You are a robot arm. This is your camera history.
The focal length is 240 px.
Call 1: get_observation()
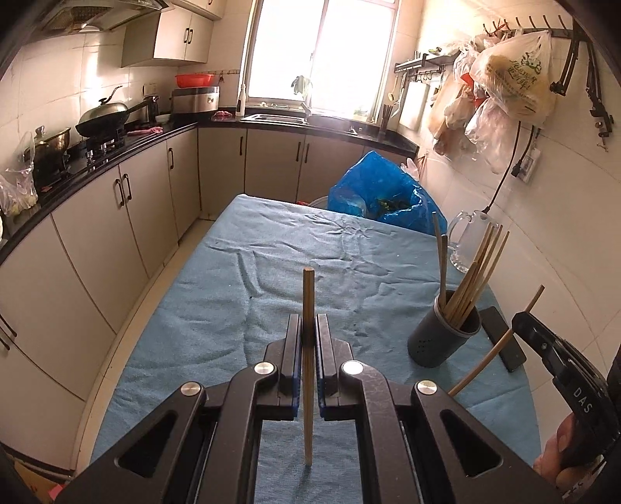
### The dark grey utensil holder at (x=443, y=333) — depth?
The camera depth at the dark grey utensil holder at (x=443, y=333) is 10.6 inches.

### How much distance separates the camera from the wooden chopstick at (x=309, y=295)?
The camera sees the wooden chopstick at (x=309, y=295) at a depth of 5.0 inches.

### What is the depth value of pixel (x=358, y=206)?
From where the picture was taken, pixel (x=358, y=206) is about 32.6 inches away.

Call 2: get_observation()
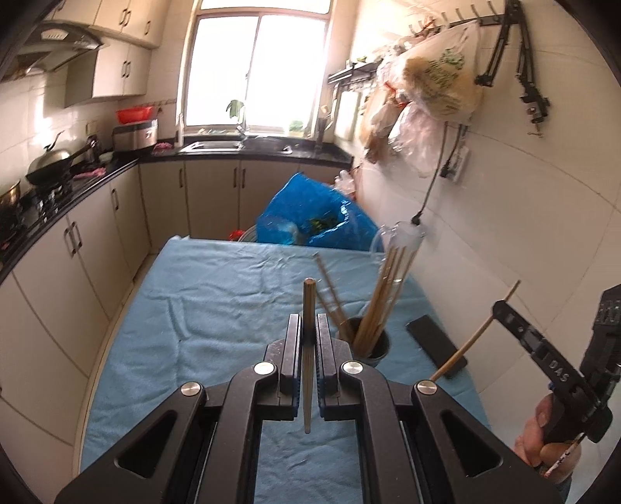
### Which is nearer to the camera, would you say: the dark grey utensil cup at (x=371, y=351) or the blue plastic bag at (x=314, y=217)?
Looking at the dark grey utensil cup at (x=371, y=351) and the blue plastic bag at (x=314, y=217), what sits nearer the lens is the dark grey utensil cup.

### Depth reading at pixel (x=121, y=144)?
The camera is separated from pixel (x=121, y=144) by 41.8 inches.

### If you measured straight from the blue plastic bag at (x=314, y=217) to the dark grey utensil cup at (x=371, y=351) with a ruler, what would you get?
The straight-line distance between the blue plastic bag at (x=314, y=217) and the dark grey utensil cup at (x=371, y=351) is 26.6 inches.

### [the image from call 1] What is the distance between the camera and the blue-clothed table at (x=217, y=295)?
The camera depth at the blue-clothed table at (x=217, y=295) is 14.0 inches.

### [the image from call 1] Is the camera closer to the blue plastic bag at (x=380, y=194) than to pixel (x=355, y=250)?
No.

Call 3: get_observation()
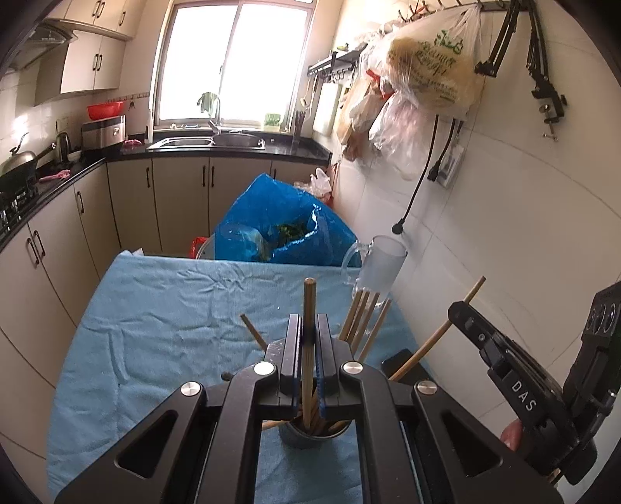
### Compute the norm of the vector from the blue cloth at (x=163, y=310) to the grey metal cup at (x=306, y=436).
The estimated distance from the grey metal cup at (x=306, y=436) to the blue cloth at (x=163, y=310) is 13.8 inches.

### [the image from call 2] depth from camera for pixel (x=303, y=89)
The distance between the camera and pixel (x=303, y=89) comes out to 64.2 inches.

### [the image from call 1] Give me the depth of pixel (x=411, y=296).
Seen from the camera, pixel (x=411, y=296) lies at a depth of 16.9 inches.

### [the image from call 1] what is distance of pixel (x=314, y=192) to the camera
From where the picture was taken, pixel (x=314, y=192) is about 61.2 inches away.

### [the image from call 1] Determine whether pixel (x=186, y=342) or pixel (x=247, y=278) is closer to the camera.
Between pixel (x=186, y=342) and pixel (x=247, y=278), the one more in the foreground is pixel (x=186, y=342).

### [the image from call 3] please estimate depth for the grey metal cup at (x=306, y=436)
Looking through the camera, the grey metal cup at (x=306, y=436) is about 8.0 inches away.

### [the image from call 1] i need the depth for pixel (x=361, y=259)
The range from the camera to pixel (x=361, y=259) is 19.4 inches.

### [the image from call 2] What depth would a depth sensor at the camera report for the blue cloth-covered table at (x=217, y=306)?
The camera sees the blue cloth-covered table at (x=217, y=306) at a depth of 17.8 inches.

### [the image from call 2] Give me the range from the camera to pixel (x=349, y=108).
Along the camera's viewing axis, pixel (x=349, y=108) is 54.9 inches out.

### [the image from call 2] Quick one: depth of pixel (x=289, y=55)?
From the lens, pixel (x=289, y=55) is about 56.2 inches away.

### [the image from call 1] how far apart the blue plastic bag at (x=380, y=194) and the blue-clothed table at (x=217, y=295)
A string stretched from the blue plastic bag at (x=380, y=194) to the blue-clothed table at (x=217, y=295) would measure 28.5 inches.

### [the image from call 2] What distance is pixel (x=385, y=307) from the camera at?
Along the camera's viewing axis, pixel (x=385, y=307) is 13.7 inches out.

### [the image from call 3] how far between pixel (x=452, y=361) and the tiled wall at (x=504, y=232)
Pixel (x=452, y=361) and the tiled wall at (x=504, y=232) are 13.0 inches apart.

